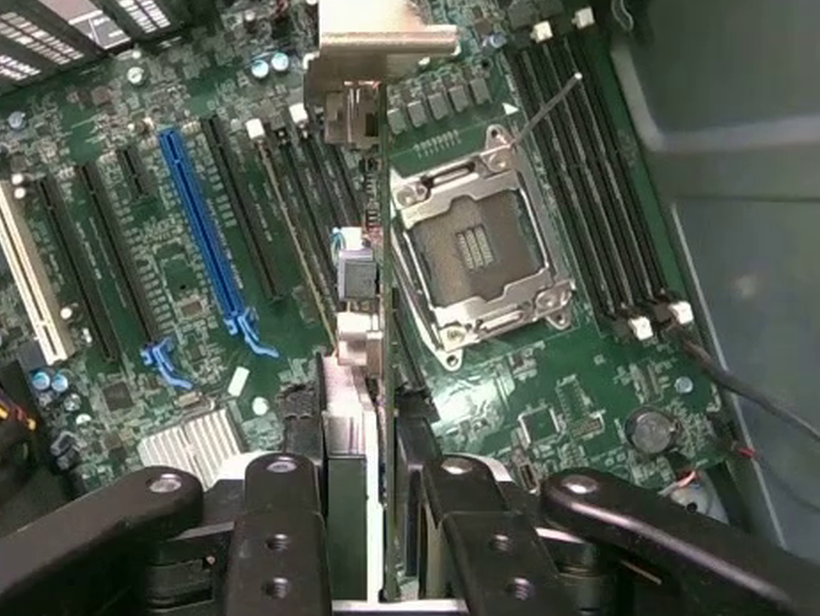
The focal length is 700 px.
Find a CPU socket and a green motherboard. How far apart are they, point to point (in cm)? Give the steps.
CPU socket: at (483, 268), depth ≈ 32.9 cm
Green motherboard: at (542, 398), depth ≈ 33.5 cm
Offset in the image plane ≈ 7.0 cm
Depth offset = 33.5 - 32.9 = 0.6 cm
Total distance = √(offset in the image plane² + depth offset²) = √(7.0² + 0.6²) = 7.0 cm
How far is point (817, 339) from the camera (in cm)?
25.9
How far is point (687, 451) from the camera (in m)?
0.339
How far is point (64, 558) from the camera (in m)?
0.084
